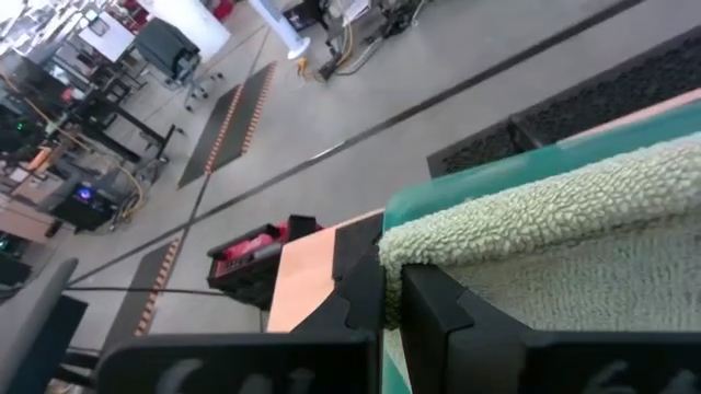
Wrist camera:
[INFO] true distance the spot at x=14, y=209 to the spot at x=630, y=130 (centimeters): 580.9
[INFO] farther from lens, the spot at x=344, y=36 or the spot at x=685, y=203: spot at x=344, y=36
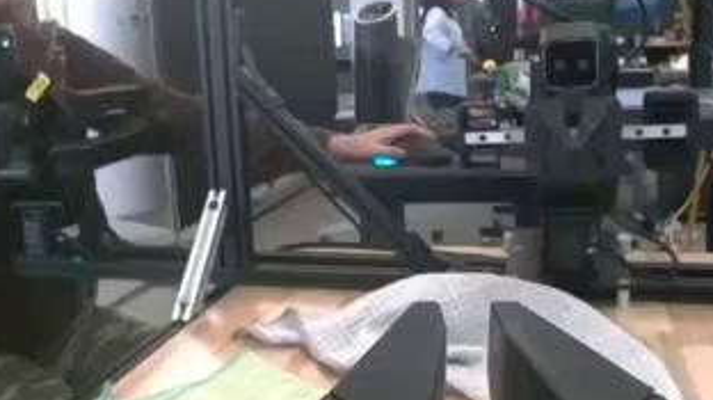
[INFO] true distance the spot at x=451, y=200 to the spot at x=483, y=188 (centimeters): 6.0
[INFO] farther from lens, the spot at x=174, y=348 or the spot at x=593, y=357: spot at x=174, y=348
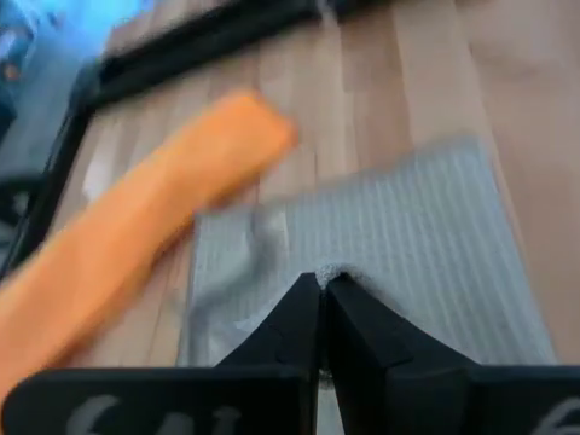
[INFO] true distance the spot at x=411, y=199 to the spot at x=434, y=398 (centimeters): 19.2
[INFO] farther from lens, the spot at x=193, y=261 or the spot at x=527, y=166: spot at x=193, y=261
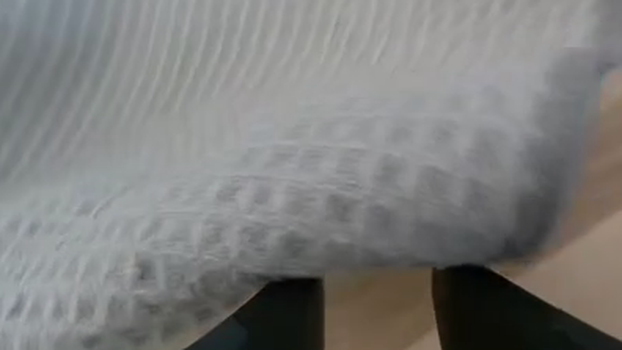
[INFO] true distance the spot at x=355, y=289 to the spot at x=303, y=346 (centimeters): 10.9
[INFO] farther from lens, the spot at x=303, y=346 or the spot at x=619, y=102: spot at x=619, y=102
